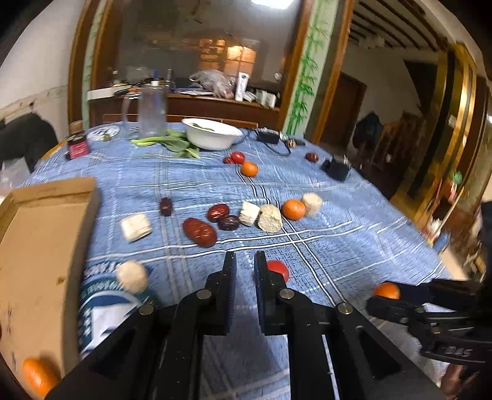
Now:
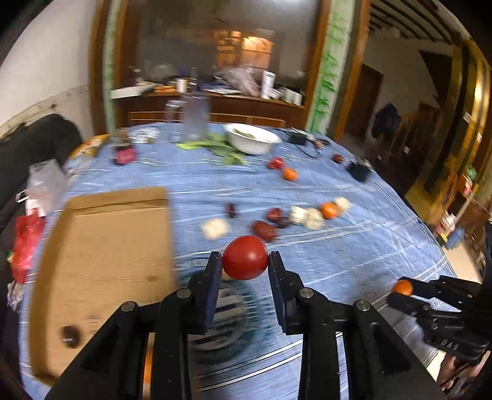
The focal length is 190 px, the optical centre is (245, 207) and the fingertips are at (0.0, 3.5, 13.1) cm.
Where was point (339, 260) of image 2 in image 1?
[307, 273]
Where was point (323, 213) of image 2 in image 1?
[285, 212]
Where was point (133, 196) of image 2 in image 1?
[64, 188]
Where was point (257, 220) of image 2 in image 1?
[191, 217]
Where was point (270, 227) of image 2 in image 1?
[208, 227]
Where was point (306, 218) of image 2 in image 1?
[261, 218]
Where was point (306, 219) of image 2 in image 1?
[262, 219]
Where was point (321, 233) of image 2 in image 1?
[281, 237]
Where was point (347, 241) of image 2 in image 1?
[319, 246]
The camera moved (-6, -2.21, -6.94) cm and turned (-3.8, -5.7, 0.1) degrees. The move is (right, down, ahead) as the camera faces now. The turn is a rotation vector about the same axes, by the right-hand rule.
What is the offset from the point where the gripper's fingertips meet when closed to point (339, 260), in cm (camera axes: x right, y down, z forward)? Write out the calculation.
Match in image 1: (307, 273)
Lens distortion: too large to triangulate
Depth ≈ 26.9 cm
Right of the camera ≈ 15.1 cm
Down from the camera ≈ 8.6 cm
From the fingertips = (right, down, depth) − fingertips = (15.1, 8.6, 26.9) − (0.0, 3.5, 13.1) = (15.1, 5.1, 13.8) cm
Between the fingers? no
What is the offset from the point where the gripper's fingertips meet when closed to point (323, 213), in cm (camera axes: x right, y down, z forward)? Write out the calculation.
Match in image 1: (285, 212)
Lens distortion: too large to triangulate
Depth ≈ 33.9 cm
Right of the camera ≈ 14.8 cm
Down from the camera ≈ 1.1 cm
From the fingertips = (right, down, depth) − fingertips = (14.8, 1.1, 33.9) − (0.0, 3.5, 13.1) = (14.8, -2.4, 20.8) cm
Between the fingers? no
